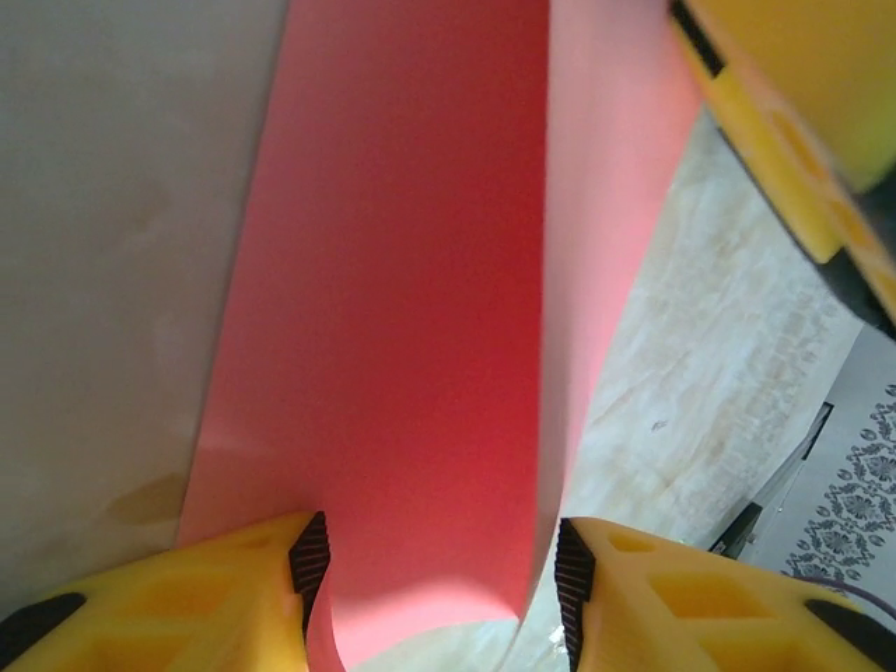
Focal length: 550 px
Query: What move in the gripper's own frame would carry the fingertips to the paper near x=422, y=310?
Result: left by 3 mm, up by 39 mm and forward by 10 mm
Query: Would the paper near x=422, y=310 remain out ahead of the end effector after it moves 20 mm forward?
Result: no
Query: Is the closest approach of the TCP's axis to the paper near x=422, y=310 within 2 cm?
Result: no
